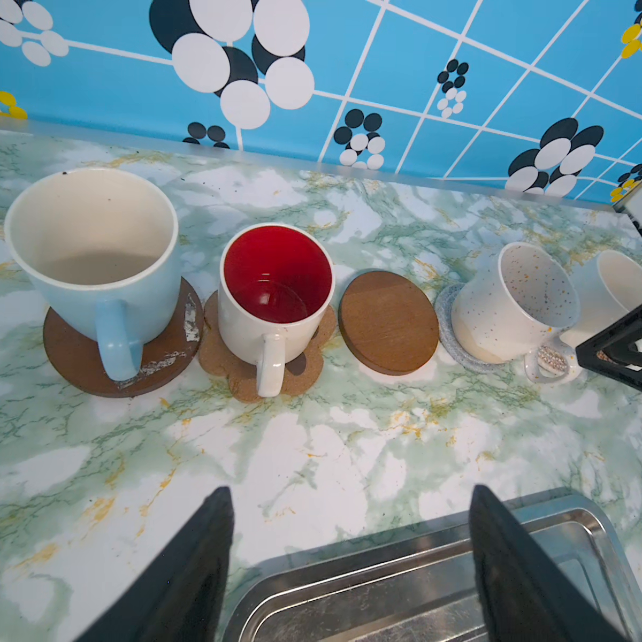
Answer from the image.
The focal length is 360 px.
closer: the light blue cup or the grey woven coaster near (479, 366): light blue cup
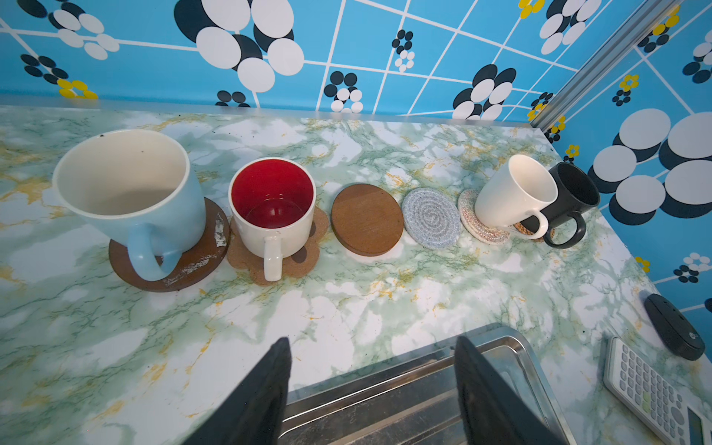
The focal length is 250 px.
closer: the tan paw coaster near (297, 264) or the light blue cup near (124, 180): light blue cup
